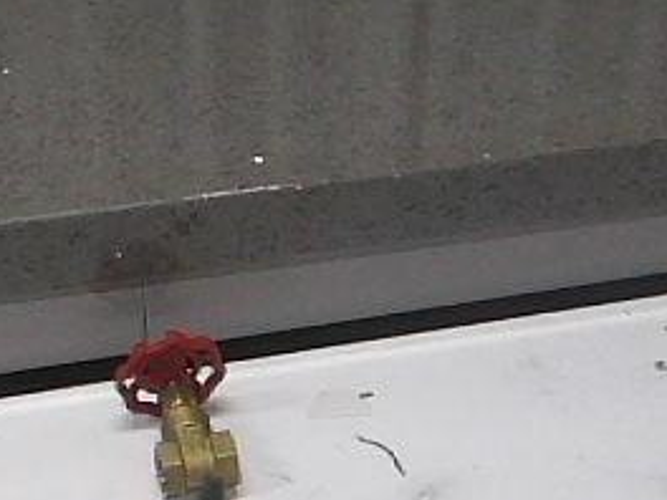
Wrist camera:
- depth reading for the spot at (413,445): 56.8 centimeters
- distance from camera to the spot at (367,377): 61.4 centimeters
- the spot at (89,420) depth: 57.5 centimeters
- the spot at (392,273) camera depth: 63.6 centimeters
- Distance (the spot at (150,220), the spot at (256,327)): 9.0 centimeters
